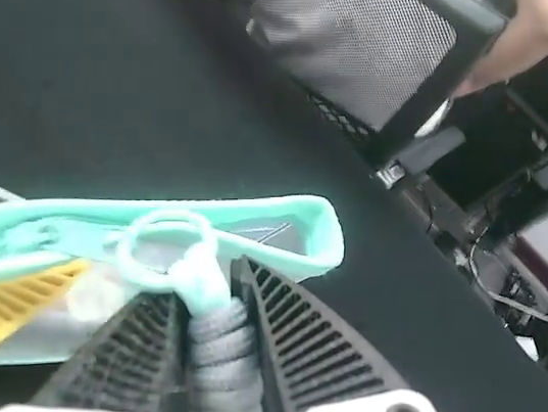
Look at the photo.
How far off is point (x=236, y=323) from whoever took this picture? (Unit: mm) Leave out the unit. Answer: 112
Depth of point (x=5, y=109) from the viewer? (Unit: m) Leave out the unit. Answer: 0.384
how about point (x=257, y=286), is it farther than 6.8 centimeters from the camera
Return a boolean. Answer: True
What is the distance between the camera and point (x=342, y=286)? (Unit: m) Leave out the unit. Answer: 0.418
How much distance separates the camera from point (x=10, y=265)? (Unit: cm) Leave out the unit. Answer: 14.3
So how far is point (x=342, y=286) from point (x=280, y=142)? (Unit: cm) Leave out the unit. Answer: 16.6
